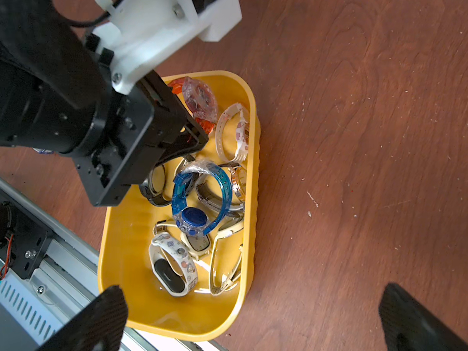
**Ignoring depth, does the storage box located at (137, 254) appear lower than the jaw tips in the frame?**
No.

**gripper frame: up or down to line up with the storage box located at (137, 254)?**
Down.

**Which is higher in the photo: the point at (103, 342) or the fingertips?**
The fingertips.

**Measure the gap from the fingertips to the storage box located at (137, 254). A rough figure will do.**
25 centimetres.

